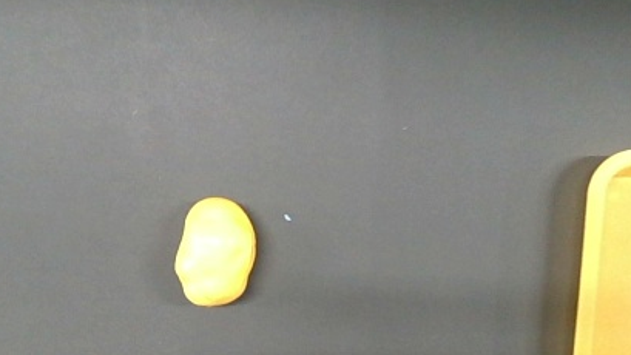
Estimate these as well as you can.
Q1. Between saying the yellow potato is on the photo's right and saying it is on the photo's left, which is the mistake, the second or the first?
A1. the first

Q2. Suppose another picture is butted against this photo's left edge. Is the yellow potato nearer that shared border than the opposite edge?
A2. yes

